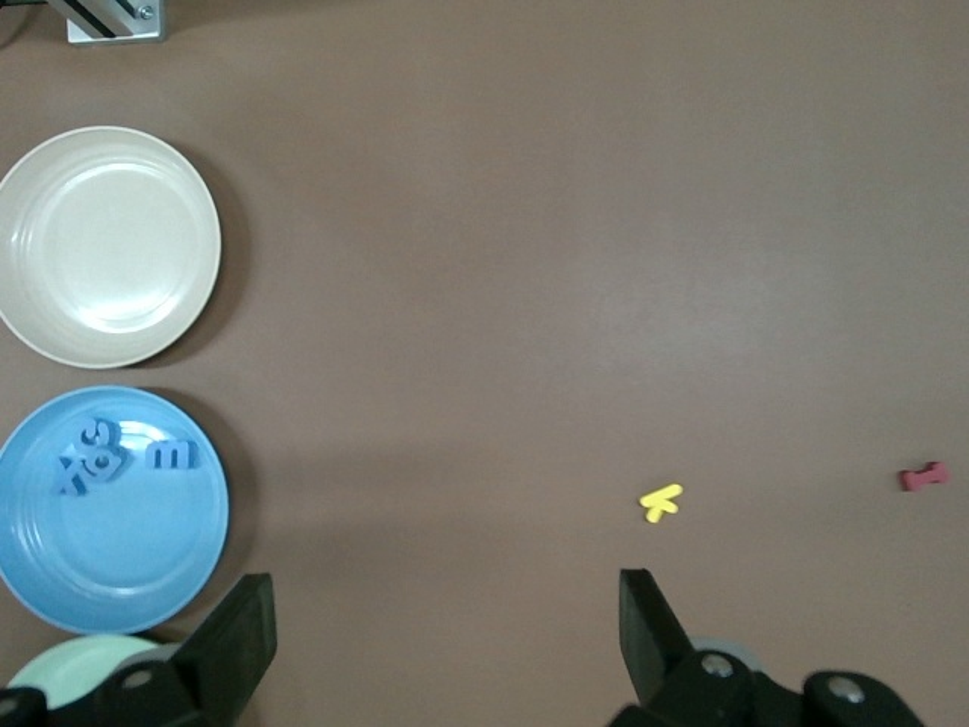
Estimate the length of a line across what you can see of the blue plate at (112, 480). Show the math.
Actual size ~ 19.7 cm
Edge pixels: (114, 386), (114, 632)
Size in the image = 632 - 386 = 246 px
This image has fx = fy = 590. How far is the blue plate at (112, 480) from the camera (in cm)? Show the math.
Depth = focal length * actual size / size in the image = 590 * 19.7 / 246 = 47.2 cm
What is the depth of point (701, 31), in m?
0.486
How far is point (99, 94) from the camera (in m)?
0.501
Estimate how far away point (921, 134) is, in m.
0.478
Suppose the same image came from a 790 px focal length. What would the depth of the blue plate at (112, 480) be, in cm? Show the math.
Depth = focal length * actual size / size in the image = 790 * 19.7 / 246 = 63.3 cm
